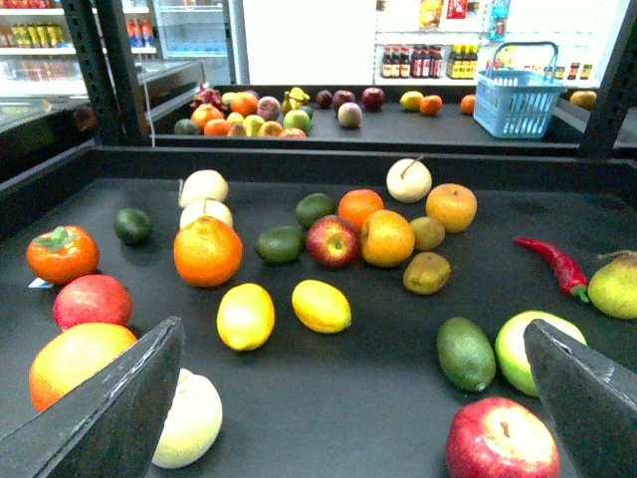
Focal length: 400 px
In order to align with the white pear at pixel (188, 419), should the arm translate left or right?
left

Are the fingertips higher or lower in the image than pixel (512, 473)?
higher

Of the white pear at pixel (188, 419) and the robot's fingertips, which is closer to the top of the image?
the robot's fingertips

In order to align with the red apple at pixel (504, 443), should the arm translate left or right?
right

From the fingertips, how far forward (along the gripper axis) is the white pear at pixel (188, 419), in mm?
140 millimeters

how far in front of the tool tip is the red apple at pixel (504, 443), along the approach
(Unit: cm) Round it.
11 centimeters

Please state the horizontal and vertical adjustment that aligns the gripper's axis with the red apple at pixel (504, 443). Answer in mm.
132 millimeters to the right and 210 millimeters down

